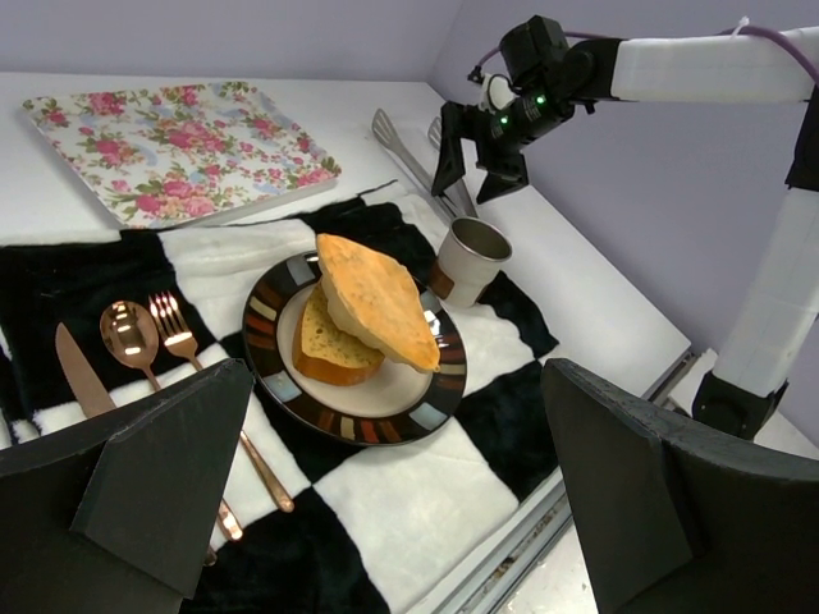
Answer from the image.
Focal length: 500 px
Point to a metal cup.
Answer: (471, 256)
Depth to the pale slice at (330, 352), please. I need it in centimetres.
Answer: Around 44.2 cm.
Give the pixel coordinates of a plate.
Answer: (422, 409)
Locate the copper knife and estimate the distance from the camera (centimetres).
Answer: (83, 377), 36.0 cm
